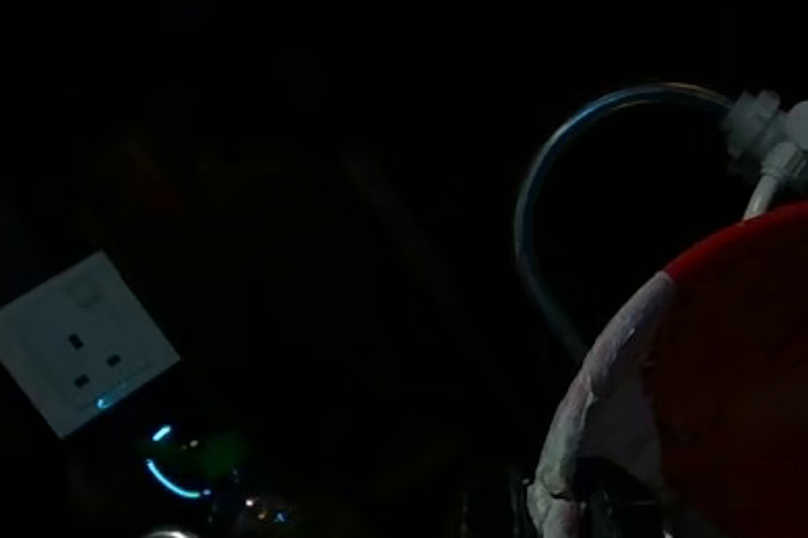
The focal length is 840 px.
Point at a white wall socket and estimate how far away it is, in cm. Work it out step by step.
Position in the image: (75, 342)
Edges: (20, 381), (138, 301)
Apparent span = sqrt((138 - 20)**2 + (381 - 301)**2) = 143 px
Real span ~ 7.8 cm
Depth = focal length * real span / apparent span = 840 * 7.8 / 143 = 45.8 cm
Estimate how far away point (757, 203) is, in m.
0.45
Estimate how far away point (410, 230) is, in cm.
55.0
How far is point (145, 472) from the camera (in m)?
0.47
